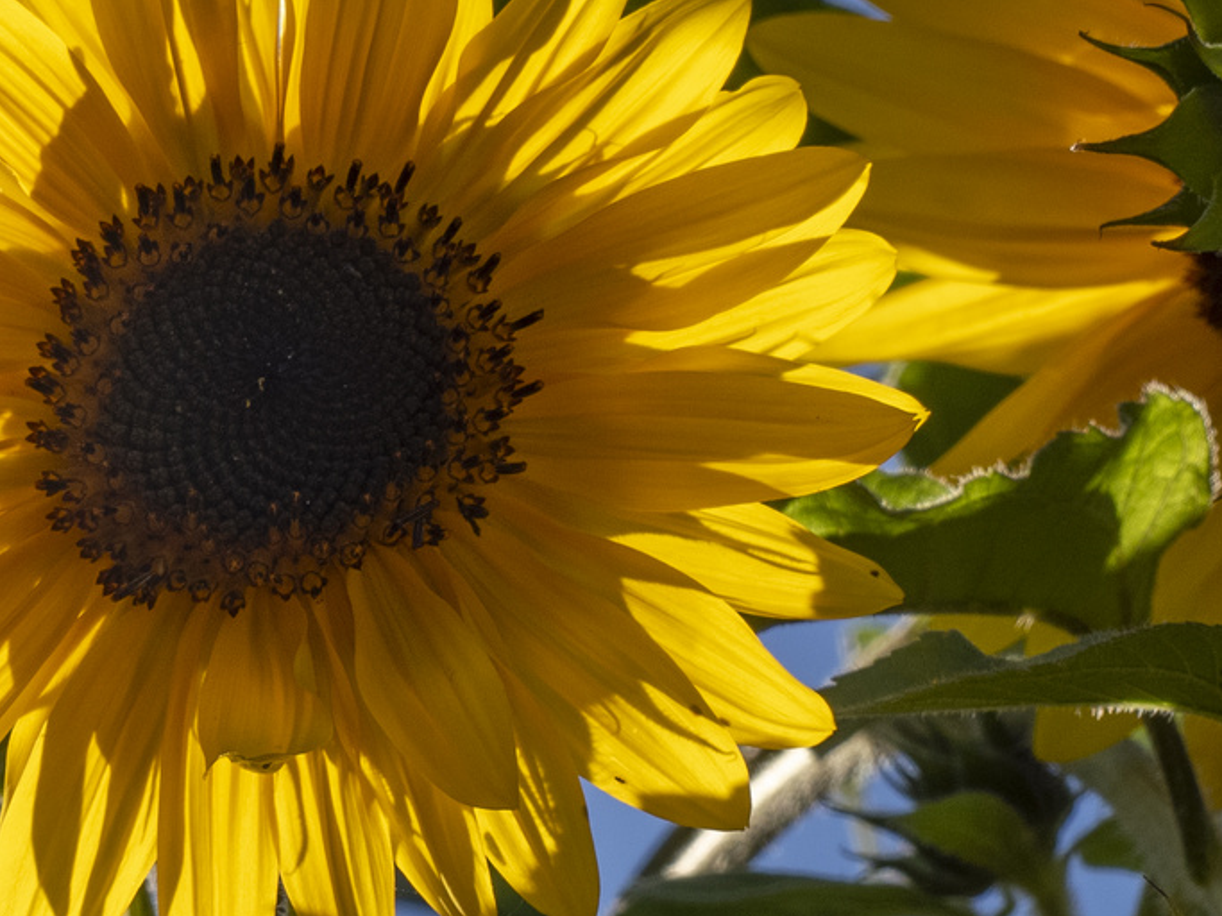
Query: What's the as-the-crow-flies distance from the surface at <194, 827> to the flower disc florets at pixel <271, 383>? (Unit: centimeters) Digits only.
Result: 4.7
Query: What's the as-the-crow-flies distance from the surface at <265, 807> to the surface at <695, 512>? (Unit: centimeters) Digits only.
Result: 4.7
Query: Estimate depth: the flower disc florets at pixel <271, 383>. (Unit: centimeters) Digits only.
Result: 42.5
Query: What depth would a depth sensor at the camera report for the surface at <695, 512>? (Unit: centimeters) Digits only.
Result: 39.5
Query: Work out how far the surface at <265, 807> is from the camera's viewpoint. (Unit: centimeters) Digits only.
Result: 40.1
